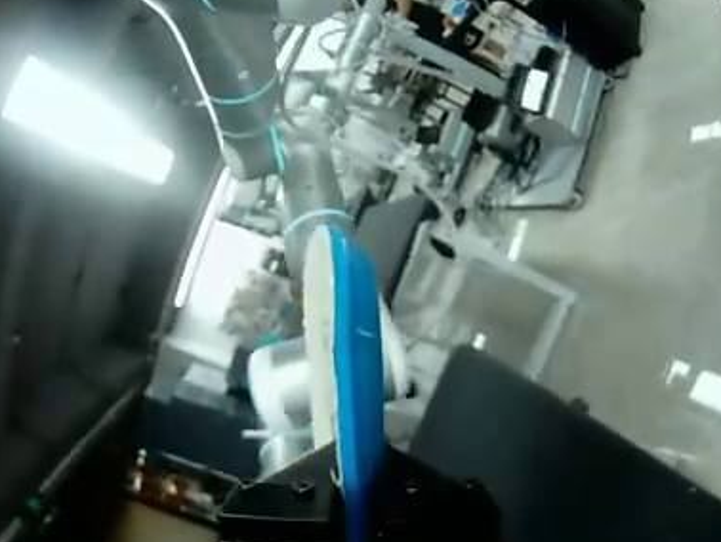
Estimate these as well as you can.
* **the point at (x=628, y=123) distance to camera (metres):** 1.37
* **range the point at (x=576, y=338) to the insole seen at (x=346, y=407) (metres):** 1.48
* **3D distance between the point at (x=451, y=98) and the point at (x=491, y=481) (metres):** 3.35
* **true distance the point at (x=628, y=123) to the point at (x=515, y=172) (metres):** 0.77
